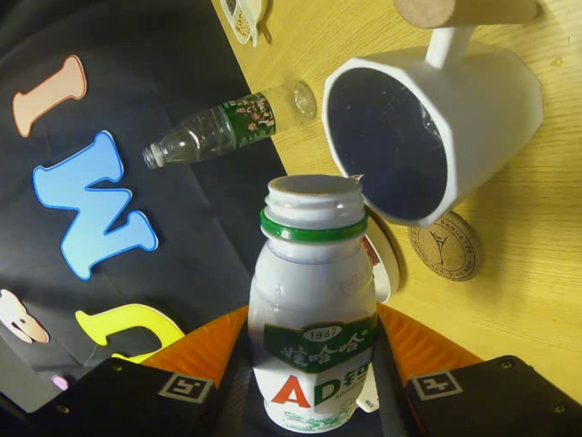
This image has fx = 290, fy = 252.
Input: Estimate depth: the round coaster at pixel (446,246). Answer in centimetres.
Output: 25.9 cm
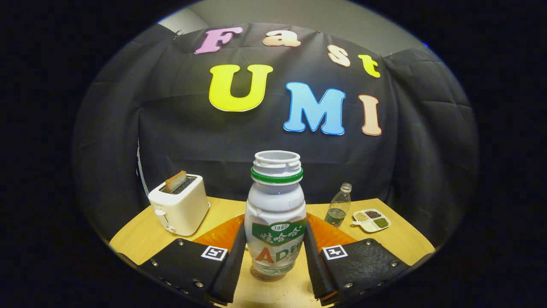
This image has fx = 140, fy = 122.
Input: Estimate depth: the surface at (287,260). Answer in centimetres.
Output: 11.0 cm
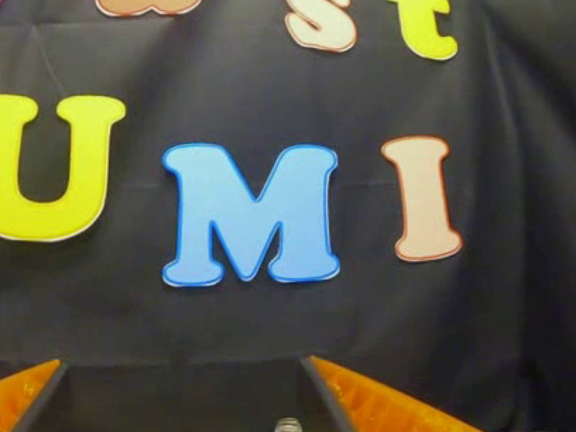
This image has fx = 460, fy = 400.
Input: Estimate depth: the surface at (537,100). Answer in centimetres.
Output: 97.9 cm
